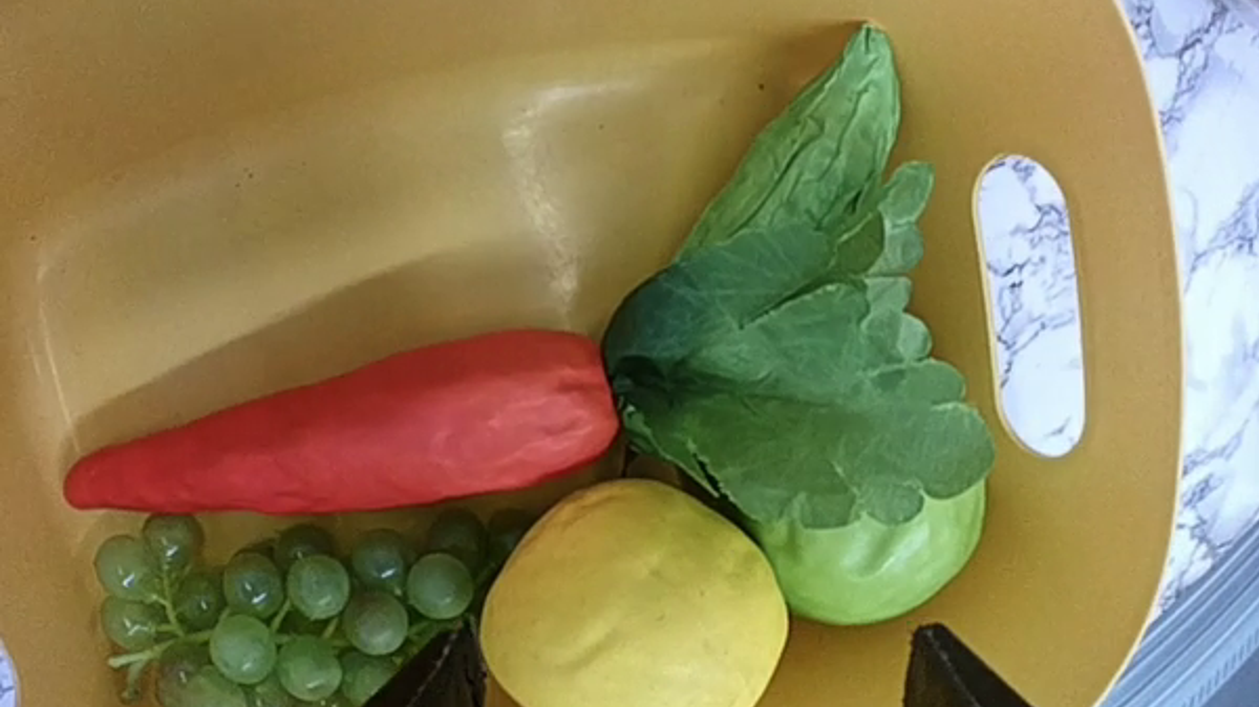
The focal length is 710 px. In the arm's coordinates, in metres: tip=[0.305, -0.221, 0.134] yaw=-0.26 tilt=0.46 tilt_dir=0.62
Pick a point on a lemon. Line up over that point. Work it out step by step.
Lemon: pixel (636, 615)
Going straight down, the gripper lands at: (603, 509)
Offset right in the image ~ 0.003 m
Offset up in the image ~ -0.019 m
Image right, in the arm's axes = (cos(yaw), sin(yaw)) = (cos(-0.26), sin(-0.26)) = (0.966, -0.257)
Image up, in the arm's axes = (-sin(yaw), cos(yaw)) = (0.257, 0.966)
Move = offset right * image right + offset up * image up = 0.003 * (0.966, -0.257) + (-0.019) * (0.257, 0.966) = (-0.002, -0.019) m
Goal = tip + move = (0.305, -0.221) + (-0.002, -0.019) = (0.303, -0.240) m
Length of the move = sqrt((-0.002)**2 + (-0.019)**2) = 0.019 m
Lined up before moving (within 0.02 m)? 0.019 < 0.02, so yes
